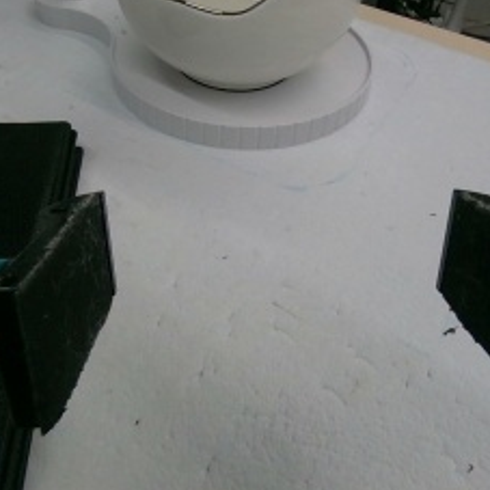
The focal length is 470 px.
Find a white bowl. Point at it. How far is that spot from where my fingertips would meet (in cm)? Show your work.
Where the fingertips would meet: pixel (276, 273), depth ~ 11.2 cm
White bowl: pixel (240, 35), depth ~ 21.9 cm
Ahead = object depth - fingertip depth = 21.9 - 11.2 = 10.7 cm
Right of the fingertips ~ -0.8 cm
Down from the fingertips ~ -10.5 cm
Distance = sqrt(ahead**2 + right**2 + down**2) = sqrt(10.7**2 + (-0.8)**2 + (-10.5)**2) = 15.0 cm
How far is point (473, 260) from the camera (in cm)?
9.9
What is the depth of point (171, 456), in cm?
15.6
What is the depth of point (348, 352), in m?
0.183
